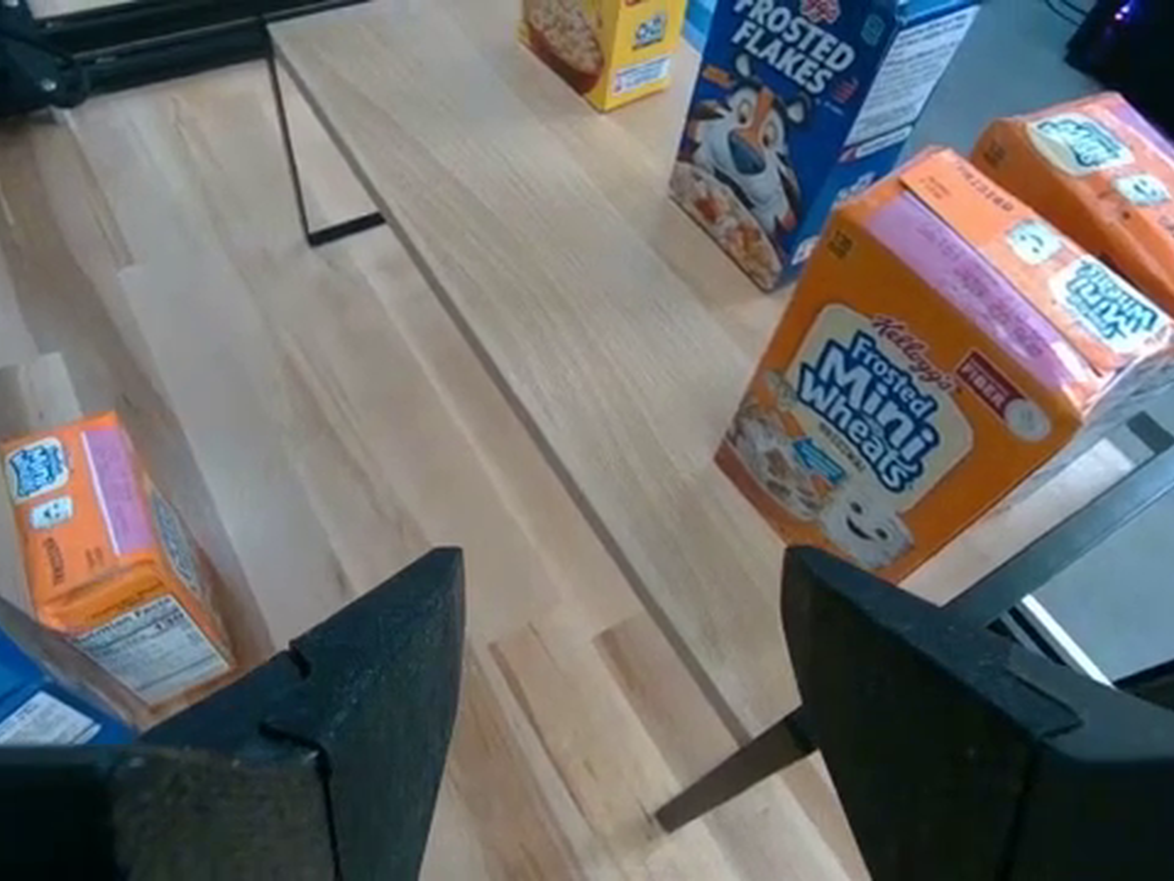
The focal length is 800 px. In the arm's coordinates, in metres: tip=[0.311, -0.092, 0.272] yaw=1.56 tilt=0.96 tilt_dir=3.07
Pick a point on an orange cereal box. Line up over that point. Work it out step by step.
Orange cereal box: pixel (1077, 157)
Where the gripper would land: (528, 850)
Gap right in the picture ≈ 0.120 m
Gap up in the picture ≈ 0.122 m
Picture right, in the arm's axes = (cos(yaw), sin(yaw)) = (cos(1.56), sin(1.56)) = (0.011, 1.000)
Picture up, in the arm's axes = (-sin(yaw), cos(yaw)) = (-1.000, 0.011)
Move = gap right × picture right + gap up × picture up = 0.120 × (0.011, 1.000) + 0.122 × (-1.000, 0.011) = (-0.121, 0.121) m
New position = tip + move = (0.311, -0.092) + (-0.121, 0.121) = (0.190, 0.029) m
Length of the move = √((-0.121)² + 0.121²) = 0.171 m
Lined up already (within 0.02 m)? 0.171 ≥ 0.02, so no
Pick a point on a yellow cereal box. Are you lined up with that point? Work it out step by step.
Yellow cereal box: pixel (605, 40)
Where the gripper would land: (528, 850)
Gap right in the picture ≈ 0.018 m
Gap up in the picture ≈ 0.302 m
Picture right, in the arm's axes = (cos(yaw), sin(yaw)) = (cos(1.56), sin(1.56)) = (0.011, 1.000)
Picture up, in the arm's axes = (-sin(yaw), cos(yaw)) = (-1.000, 0.011)
Move = gap right × picture right + gap up × picture up = 0.018 × (0.011, 1.000) + 0.302 × (-1.000, 0.011) = (-0.302, 0.021) m
New position = tip + move = (0.311, -0.092) + (-0.302, 0.021) = (0.009, -0.071) m
Length of the move = √((-0.302)² + 0.021²) = 0.303 m
Lined up (within 0.02 m)? 0.303 ≥ 0.02, so no
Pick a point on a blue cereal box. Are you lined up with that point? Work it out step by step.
Blue cereal box: pixel (823, 69)
Where the gripper would land: (528, 850)
Gap right in the picture ≈ 0.079 m
Gap up in the picture ≈ 0.200 m
Picture right, in the arm's axes = (cos(yaw), sin(yaw)) = (cos(1.56), sin(1.56)) = (0.011, 1.000)
Picture up, in the arm's axes = (-sin(yaw), cos(yaw)) = (-1.000, 0.011)
Move = gap right × picture right + gap up × picture up = 0.079 × (0.011, 1.000) + 0.200 × (-1.000, 0.011) = (-0.199, 0.081) m
New position = tip + move = (0.311, -0.092) + (-0.199, 0.081) = (0.112, -0.011) m
Length of the move = √((-0.199)² + 0.081²) = 0.215 m
Lined up (within 0.02 m)? 0.215 ≥ 0.02, so no
